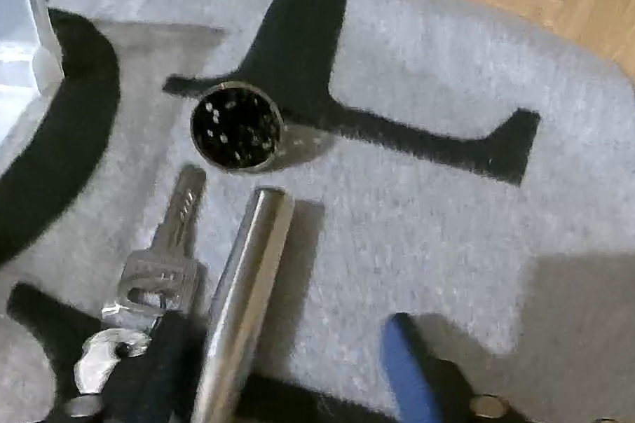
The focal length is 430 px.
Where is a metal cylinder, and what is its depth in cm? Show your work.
Pixel: (238, 308)
Edges: (203, 350), (251, 363)
Size in pixels = sqrt((251 - 203)**2 + (363 - 350)**2) = 50 px
Real size ~ 1.3 cm
Depth = focal length * real size / size in pixels = 430 * 1.3 / 50 = 11.2 cm
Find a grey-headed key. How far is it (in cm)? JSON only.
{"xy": [160, 279], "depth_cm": 12.7}
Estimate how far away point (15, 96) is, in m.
0.169
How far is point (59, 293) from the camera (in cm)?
12.3
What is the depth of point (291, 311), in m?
0.127
